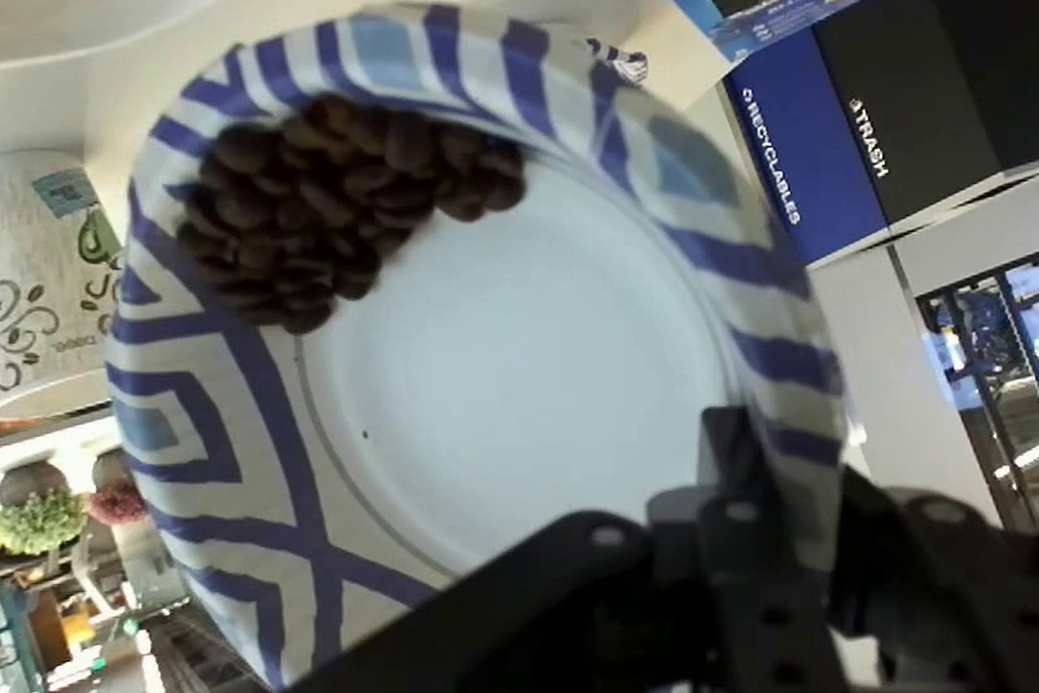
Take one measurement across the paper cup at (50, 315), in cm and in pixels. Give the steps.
True span ≈ 12.7 cm
Edge pixels: (24, 152), (66, 411)
Span in the image = √((66 - 24)² + (411 - 152)²) = 262 px
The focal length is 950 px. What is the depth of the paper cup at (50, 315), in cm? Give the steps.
Depth = focal length × true span / span in the image = 950 × 12.7 / 262 = 46.0 cm
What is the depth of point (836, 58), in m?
2.360
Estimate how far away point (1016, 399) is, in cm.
397.8
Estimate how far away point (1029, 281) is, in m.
3.980
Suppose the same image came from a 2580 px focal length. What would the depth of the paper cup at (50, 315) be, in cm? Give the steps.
Depth = focal length × true span / span in the image = 2580 × 12.7 / 262 = 125.1 cm
